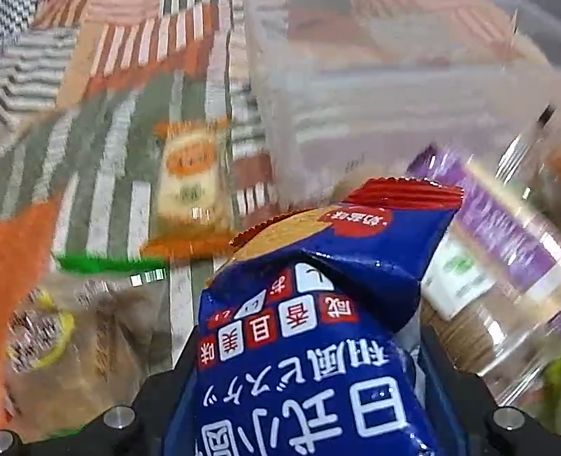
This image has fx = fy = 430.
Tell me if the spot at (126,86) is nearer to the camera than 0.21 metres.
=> No
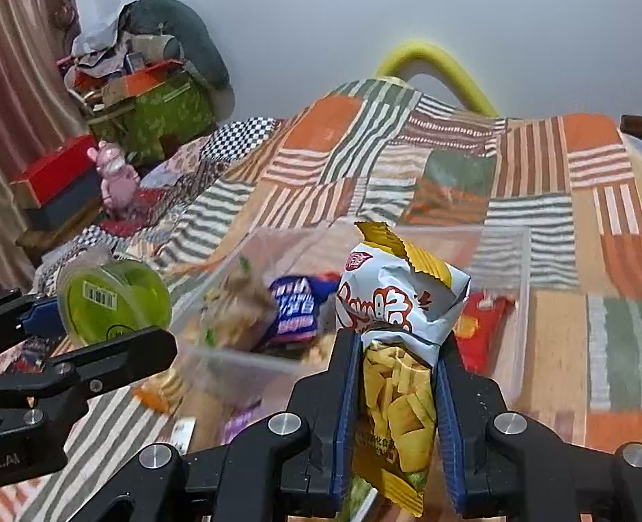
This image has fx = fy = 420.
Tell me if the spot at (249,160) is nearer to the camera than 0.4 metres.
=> No
